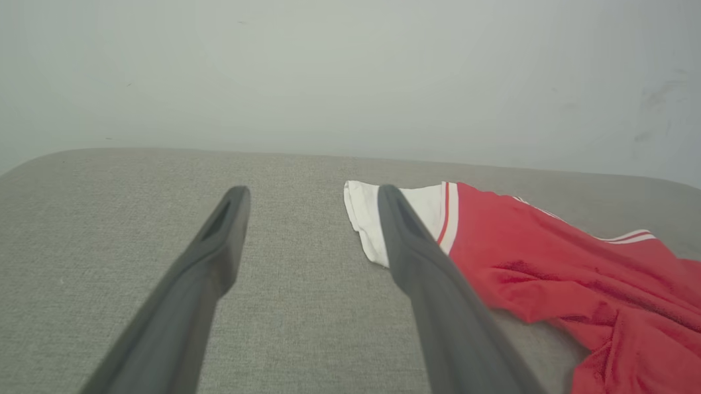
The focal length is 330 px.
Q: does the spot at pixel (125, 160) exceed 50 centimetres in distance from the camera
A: no
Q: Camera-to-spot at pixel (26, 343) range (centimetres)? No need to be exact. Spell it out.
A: nineteen centimetres
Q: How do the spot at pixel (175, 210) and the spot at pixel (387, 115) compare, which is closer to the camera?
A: the spot at pixel (175, 210)
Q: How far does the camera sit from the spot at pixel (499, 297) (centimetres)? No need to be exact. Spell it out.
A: twenty-six centimetres
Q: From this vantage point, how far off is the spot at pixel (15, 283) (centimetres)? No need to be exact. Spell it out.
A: twenty-two centimetres
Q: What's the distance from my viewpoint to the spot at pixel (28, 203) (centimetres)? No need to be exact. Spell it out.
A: thirty centimetres
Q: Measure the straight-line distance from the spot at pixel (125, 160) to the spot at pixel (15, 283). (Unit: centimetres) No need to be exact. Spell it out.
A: twenty-one centimetres
